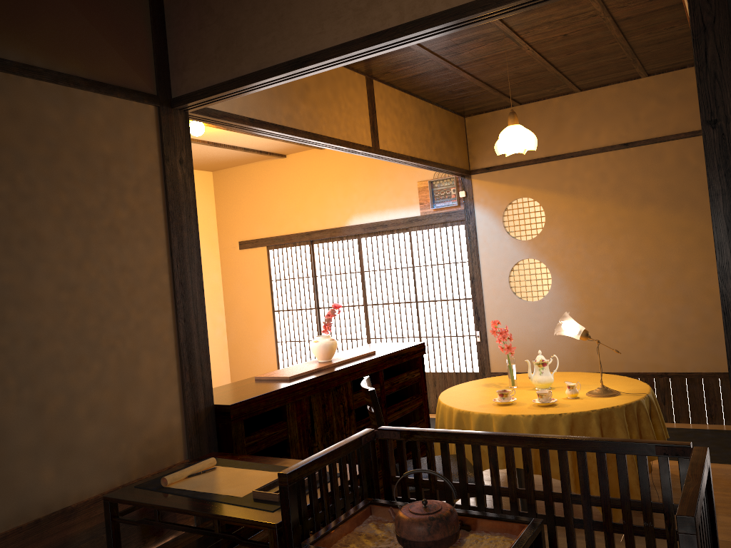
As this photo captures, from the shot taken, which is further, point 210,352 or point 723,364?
point 210,352

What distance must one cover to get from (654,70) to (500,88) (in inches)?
51.5

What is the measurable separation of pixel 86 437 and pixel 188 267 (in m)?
0.90

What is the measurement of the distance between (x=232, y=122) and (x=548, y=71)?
9.50ft

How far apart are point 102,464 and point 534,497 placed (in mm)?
1720

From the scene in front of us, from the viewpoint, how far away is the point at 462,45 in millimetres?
4342

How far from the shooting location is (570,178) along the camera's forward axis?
5.91 meters

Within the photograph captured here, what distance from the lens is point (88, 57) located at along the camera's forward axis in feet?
8.97

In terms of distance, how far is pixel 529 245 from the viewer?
6133 mm

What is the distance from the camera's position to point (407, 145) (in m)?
5.28

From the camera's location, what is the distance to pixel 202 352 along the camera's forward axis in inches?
123

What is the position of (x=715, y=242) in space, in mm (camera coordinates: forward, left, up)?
(1904, -1053, 38)

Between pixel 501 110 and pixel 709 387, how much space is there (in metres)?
3.12

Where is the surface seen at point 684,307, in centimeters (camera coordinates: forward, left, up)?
(544, -275, -44)

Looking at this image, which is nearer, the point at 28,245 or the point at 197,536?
the point at 28,245

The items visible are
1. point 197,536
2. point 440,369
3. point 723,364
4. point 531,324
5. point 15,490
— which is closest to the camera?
point 15,490

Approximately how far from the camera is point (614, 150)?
5.70 metres

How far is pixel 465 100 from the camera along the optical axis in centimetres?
583

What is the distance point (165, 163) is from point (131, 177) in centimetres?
21

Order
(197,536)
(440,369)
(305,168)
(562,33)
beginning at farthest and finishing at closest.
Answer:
1. (440,369)
2. (305,168)
3. (562,33)
4. (197,536)

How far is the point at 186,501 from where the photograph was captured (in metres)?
2.32

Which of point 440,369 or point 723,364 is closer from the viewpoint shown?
point 723,364

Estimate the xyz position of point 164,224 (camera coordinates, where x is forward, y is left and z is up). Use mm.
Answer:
(3007, 955, 149)
